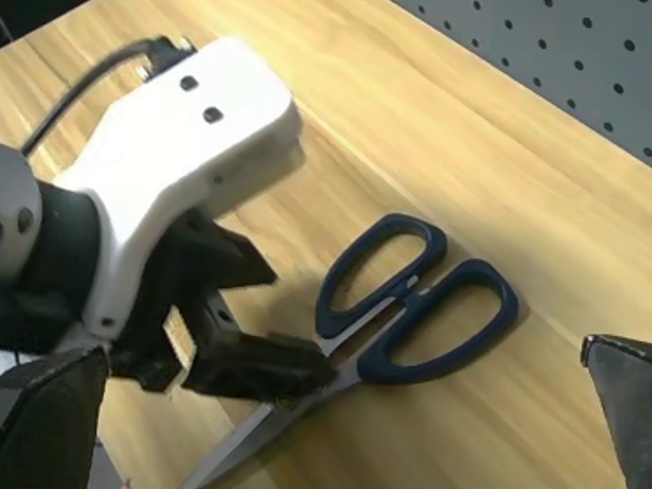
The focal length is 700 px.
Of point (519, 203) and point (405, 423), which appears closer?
point (405, 423)

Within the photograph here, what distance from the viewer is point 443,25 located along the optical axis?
1.417ft

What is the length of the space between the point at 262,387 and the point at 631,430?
0.554 feet

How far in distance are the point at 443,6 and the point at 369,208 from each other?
144 mm

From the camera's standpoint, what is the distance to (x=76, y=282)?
0.200m

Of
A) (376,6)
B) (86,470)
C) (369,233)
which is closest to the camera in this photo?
(86,470)

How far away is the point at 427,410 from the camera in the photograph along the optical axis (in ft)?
0.947

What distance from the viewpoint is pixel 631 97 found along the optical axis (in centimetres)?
33.5

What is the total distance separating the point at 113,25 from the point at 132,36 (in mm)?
24

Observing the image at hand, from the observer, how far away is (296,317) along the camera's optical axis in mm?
328

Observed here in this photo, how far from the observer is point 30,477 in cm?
7.4

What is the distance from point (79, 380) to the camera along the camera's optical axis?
9.2 cm

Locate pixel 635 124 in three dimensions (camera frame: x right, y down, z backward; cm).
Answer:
(14.6, -5.6, -34.1)

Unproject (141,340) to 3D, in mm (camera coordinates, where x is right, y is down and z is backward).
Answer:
(-60, 31, -219)

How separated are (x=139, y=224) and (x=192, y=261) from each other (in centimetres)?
2.5

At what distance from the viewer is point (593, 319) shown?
302 millimetres

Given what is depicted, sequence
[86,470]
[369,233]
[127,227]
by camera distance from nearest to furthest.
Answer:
[86,470] < [127,227] < [369,233]

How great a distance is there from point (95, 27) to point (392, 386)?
36.5 centimetres

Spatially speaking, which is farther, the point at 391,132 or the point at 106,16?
the point at 106,16

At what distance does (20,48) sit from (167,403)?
0.336 m

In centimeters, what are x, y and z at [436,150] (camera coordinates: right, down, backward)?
(5.8, -4.9, -37.8)

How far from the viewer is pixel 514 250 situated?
1.084ft

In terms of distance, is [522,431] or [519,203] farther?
[519,203]
